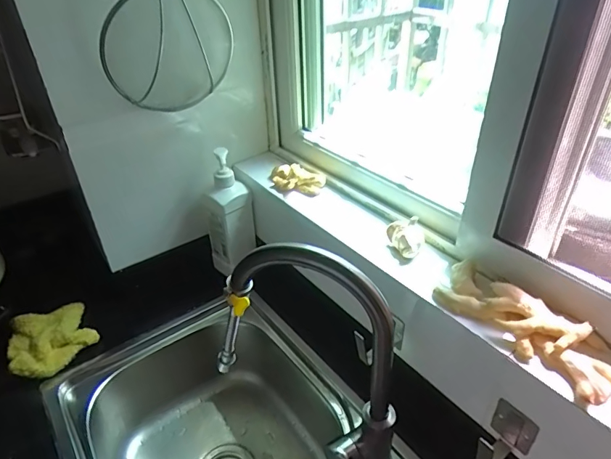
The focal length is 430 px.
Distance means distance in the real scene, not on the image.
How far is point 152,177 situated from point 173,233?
7.77 inches

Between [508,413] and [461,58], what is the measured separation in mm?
1044

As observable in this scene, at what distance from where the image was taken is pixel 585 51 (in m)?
0.426

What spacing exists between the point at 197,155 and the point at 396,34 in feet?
2.057

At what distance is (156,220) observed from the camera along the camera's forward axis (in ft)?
3.364

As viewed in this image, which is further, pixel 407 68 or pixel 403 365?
pixel 407 68

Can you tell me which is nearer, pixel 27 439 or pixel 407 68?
pixel 27 439

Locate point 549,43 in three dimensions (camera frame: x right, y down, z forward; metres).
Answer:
(0.246, -0.187, 0.438)

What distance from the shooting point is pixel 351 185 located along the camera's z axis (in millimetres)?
806

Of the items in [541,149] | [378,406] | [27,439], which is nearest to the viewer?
[541,149]

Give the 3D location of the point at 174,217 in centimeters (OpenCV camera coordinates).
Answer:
(-31.2, -2.9, 103.7)

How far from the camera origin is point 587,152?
0.513 metres

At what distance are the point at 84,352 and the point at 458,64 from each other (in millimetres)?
1203

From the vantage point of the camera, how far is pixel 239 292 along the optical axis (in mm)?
515

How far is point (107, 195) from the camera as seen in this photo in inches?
35.62

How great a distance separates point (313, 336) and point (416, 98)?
780mm

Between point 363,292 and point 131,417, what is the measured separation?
24.14 inches

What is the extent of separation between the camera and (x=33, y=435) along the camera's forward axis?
68.3 cm

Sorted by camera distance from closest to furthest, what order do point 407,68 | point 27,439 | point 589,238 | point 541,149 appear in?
point 541,149 → point 589,238 → point 27,439 → point 407,68

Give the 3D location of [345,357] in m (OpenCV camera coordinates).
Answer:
(0.086, 0.273, 0.928)

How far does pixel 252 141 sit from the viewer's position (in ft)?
3.143

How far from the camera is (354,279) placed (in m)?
0.477
